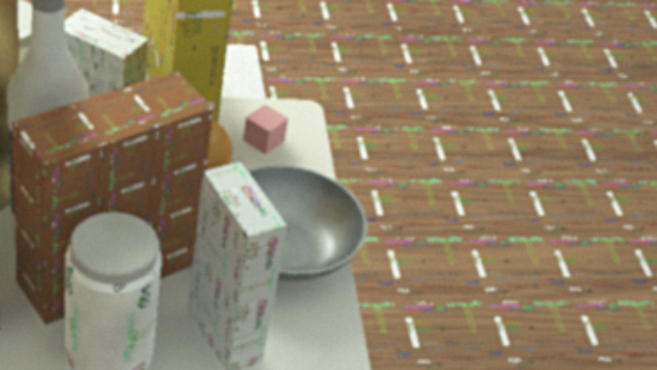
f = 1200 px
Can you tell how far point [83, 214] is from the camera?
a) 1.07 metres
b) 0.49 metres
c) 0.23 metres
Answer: a
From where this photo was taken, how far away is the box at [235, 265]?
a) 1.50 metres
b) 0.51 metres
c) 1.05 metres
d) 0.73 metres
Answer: c
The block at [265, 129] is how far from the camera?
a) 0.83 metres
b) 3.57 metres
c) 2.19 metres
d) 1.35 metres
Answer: d
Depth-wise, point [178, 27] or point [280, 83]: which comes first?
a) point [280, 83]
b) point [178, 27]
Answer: b
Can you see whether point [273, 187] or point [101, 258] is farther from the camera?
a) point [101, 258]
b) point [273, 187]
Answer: b
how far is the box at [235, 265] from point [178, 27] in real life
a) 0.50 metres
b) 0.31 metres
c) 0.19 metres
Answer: b
